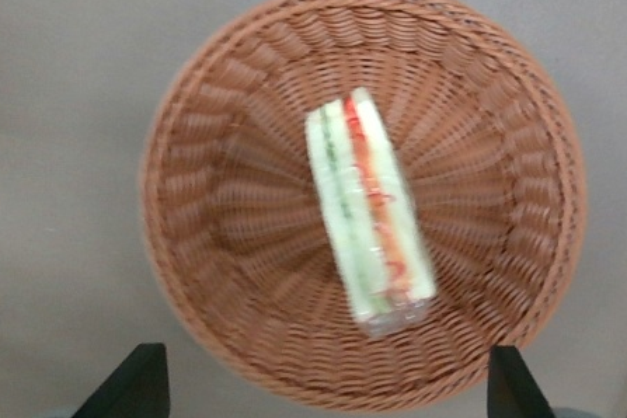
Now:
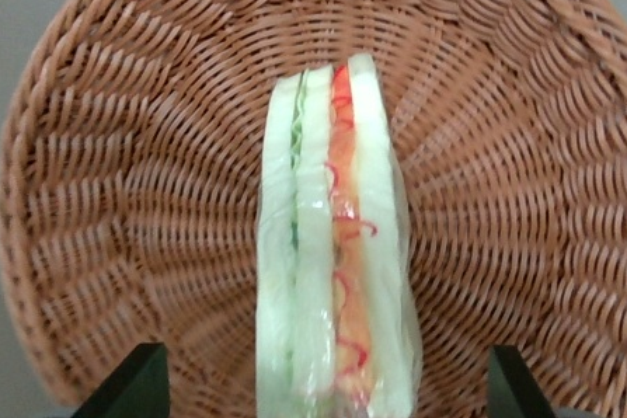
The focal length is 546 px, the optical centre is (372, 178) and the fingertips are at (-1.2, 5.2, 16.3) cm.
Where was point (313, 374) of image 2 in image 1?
[377, 283]
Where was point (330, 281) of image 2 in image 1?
[374, 232]
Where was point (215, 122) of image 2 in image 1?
[268, 148]
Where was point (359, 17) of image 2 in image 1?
[350, 60]
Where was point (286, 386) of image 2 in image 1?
[363, 291]
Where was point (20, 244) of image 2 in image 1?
[163, 253]
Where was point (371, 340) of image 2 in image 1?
[403, 259]
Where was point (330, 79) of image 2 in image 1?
[342, 108]
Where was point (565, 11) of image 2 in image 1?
[480, 43]
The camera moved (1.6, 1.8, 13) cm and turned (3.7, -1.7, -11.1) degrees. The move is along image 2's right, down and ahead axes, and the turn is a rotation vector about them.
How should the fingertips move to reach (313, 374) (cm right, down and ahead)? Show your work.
Same point in image 1: (377, 283)
Lens distortion: small
With the camera's turn undone = (377, 283) rotated by (-3.7, 1.7, 11.1) degrees = (369, 320)
Disparity in x = 369 − 313 = 56 px
Pixels from centre = 369 − 372 = -3 px
Depth = (focal length × move right − pixels from centre × move ahead) / disparity = (546 × 1.6 − (-3) × 13) / 56 = (873.6 − (-39)) / 56 = 912.6 / 56 = 16.3 cm
Right of the camera = (x − centre x) × depth / focal length = (313 − 372) × 16.3 / 546 = -1.8 cm
Down from the camera = (y − centre y) × depth / focal length = (374 − 178) × 16.3 / 546 = 5.9 cm
Offset = (right, down, depth) − fingertips = (-1.8, 5.9, 16.3) − (-1.2, 5.2, 16.3) = (-0.6, 0.7, 0.0) cm
Would the fingertips close on that exact spot? yes
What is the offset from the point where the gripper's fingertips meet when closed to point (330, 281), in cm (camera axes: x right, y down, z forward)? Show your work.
Same point in image 1: (374, 232)
Lens distortion: small
With the camera's turn undone = (374, 232) rotated by (-3.7, 1.7, 11.1) degrees = (376, 269)
Disparity in x = 376 − 330 = 46 px
Pixels from centre = 376 − 372 = 4 px
Depth = (focal length × move right − pixels from centre × move ahead) / disparity = (546 × 1.6 − 4 × 13) / 46 = (873.6 − 52) / 46 = 821.6 / 46 = 17.9 cm
Right of the camera = (x − centre x) × depth / focal length = (330 − 372) × 17.9 / 546 = -1.4 cm
Down from the camera = (y − centre y) × depth / focal length = (281 − 178) × 17.9 / 546 = 3.4 cm
Offset = (right, down, depth) − fingertips = (-1.4, 3.4, 17.9) − (-1.2, 5.2, 16.3) = (-0.2, -1.8, 1.6) cm
Would the fingertips close on that exact spot? no
